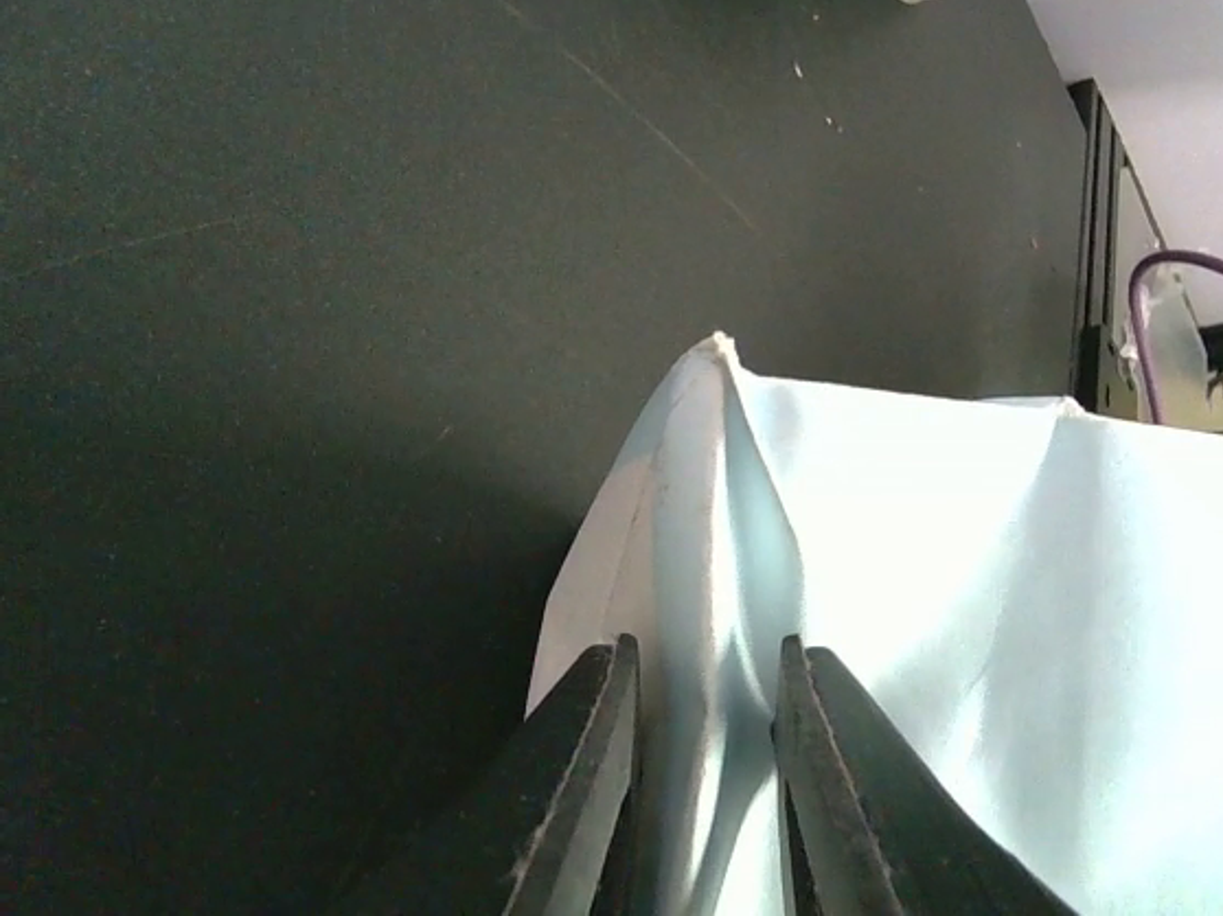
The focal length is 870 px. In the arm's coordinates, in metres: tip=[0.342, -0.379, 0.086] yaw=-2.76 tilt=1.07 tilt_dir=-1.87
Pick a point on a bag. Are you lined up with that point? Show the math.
Bag: pixel (1031, 612)
Where the gripper would land if it went straight down: (708, 694)
Gap right in the image: about 0.025 m
Gap up in the image: about 0.009 m
Image right, in the arm's axes = (cos(yaw), sin(yaw)) = (cos(-2.76), sin(-2.76)) = (-0.928, -0.372)
Image up, in the arm's axes = (-sin(yaw), cos(yaw)) = (0.372, -0.928)
Move = gap right * image right + gap up * image up = 0.025 * (-0.928, -0.372) + 0.009 * (0.372, -0.928) = (-0.020, -0.018) m
Goal = tip + move = (0.342, -0.379) + (-0.020, -0.018) = (0.322, -0.397) m
Length of the move = sqrt((-0.020)^2 + (-0.018)^2) = 0.027 m
Lined up (within 0.02 m)? 0.027 >= 0.02, so no
